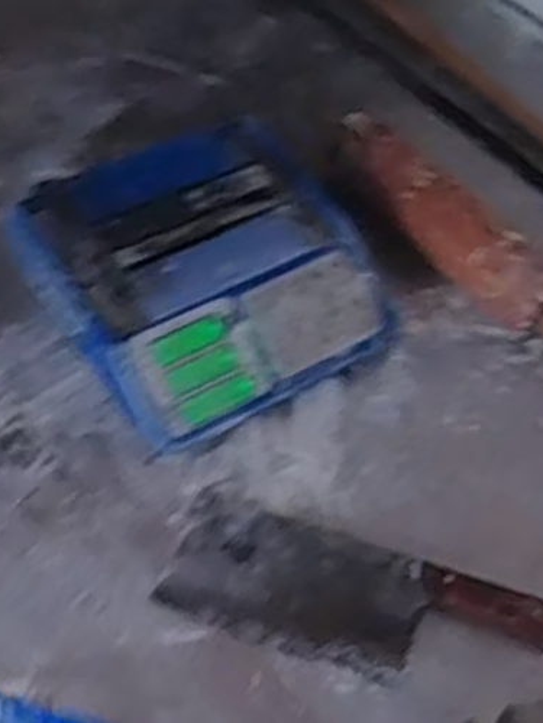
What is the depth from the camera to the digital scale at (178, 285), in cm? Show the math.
Edge pixels: (72, 340), (341, 207)
Physical size across the view ≈ 26.4 cm
Size in the image = √((341 - 72)² + (340 - 207)²) = 300 px
Focal length ≈ 1040 px
Depth = focal length · physical size / size in the image = 1040 · 26.4 / 300 = 91.5 cm
